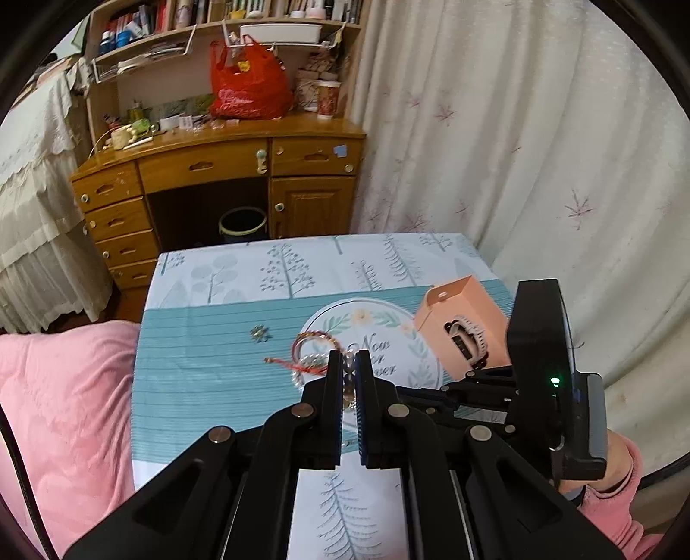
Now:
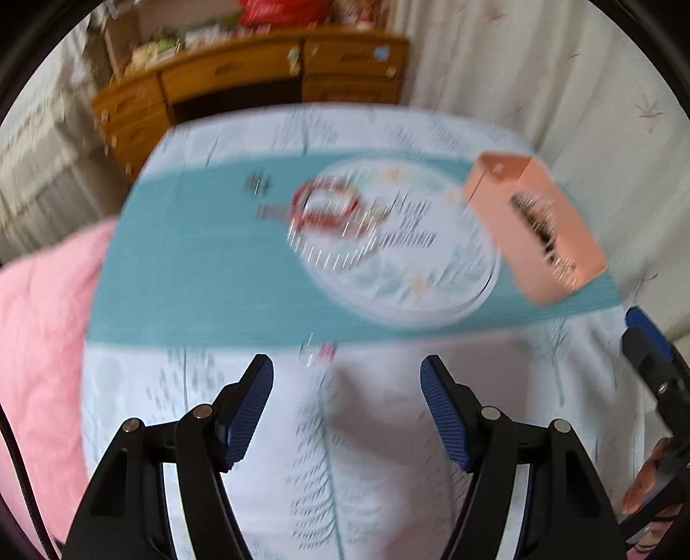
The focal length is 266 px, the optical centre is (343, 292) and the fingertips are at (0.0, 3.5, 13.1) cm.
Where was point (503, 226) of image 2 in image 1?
[445, 348]
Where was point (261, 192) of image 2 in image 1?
[263, 340]
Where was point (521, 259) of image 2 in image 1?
[457, 374]
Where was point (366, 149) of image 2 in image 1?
[338, 292]
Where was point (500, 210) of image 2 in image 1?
[442, 333]
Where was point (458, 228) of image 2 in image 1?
[411, 354]
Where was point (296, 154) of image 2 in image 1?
[283, 300]
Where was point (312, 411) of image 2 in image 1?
[329, 493]
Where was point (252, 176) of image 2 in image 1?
[255, 328]
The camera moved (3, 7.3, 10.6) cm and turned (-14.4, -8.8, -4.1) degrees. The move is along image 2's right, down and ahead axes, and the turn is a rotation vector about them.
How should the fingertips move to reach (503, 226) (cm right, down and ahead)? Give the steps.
In image 1: (445, 348)
Lens distortion: too large to triangulate
Depth by eye ≈ 21.7 cm
Right of the camera ≈ 15.4 cm
Down from the camera ≈ -6.3 cm
From the fingertips = (right, down, depth) - fingertips = (15.4, -6.3, 21.7) - (0.0, 3.5, 13.1) = (15.4, -9.8, 8.6) cm
If I closed now, would that point be between the fingertips? no
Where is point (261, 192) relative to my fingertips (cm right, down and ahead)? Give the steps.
In image 1: (263, 340)
Lens distortion: too large to triangulate
Depth by eye ≈ 25.0 cm
Right of the camera ≈ -8.4 cm
Down from the camera ≈ -10.3 cm
From the fingertips = (right, down, depth) - fingertips = (-8.4, -10.3, 25.0) - (0.0, 3.5, 13.1) = (-8.4, -13.8, 11.9) cm
If I closed now, would that point be between the fingertips? no
